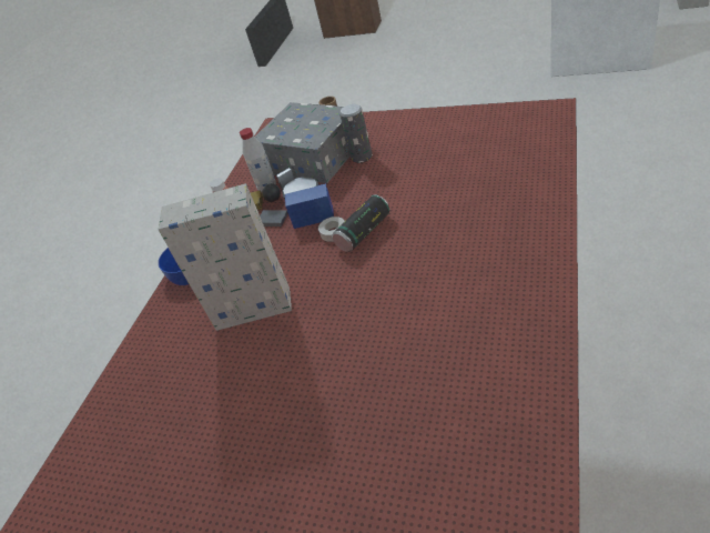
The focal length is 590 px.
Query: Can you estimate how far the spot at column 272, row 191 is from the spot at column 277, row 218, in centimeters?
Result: approx. 7.6 centimeters
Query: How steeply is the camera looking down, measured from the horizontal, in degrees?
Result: approx. 42 degrees
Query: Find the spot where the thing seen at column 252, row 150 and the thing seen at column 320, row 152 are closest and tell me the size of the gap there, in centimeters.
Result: approx. 1.6 centimeters
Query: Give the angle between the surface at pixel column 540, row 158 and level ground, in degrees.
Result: approx. 0 degrees
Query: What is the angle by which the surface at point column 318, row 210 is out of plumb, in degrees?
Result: approx. 0 degrees
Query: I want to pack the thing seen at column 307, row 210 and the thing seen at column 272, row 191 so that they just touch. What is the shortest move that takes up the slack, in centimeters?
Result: approx. 7.1 centimeters
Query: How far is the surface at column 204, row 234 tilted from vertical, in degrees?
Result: approx. 0 degrees
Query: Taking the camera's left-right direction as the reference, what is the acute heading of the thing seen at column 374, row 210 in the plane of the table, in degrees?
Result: approx. 51 degrees
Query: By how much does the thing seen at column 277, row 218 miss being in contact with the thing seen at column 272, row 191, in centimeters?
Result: approx. 2.9 centimeters
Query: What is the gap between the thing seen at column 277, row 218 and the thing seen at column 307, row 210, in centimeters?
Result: approx. 1.6 centimeters
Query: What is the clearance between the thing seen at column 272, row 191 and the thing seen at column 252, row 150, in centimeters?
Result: approx. 2.4 centimeters
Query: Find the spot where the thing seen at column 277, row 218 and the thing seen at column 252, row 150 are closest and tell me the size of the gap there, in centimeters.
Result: approx. 8.7 centimeters
